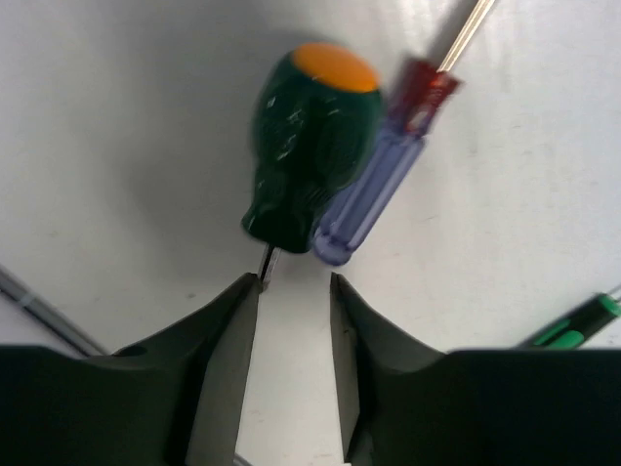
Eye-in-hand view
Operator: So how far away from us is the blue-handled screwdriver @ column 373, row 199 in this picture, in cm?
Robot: Somewhere near 13.4 centimeters.
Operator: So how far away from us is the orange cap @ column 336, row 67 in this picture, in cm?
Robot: Somewhere near 9.4 centimeters.
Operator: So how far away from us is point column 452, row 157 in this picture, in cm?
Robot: Somewhere near 13.1 centimeters.
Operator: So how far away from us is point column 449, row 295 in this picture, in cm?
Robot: Somewhere near 17.3 centimeters.
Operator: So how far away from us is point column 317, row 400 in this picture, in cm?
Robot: Somewhere near 23.0 centimeters.
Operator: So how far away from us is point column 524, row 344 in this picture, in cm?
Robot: Somewhere near 19.6 centimeters.
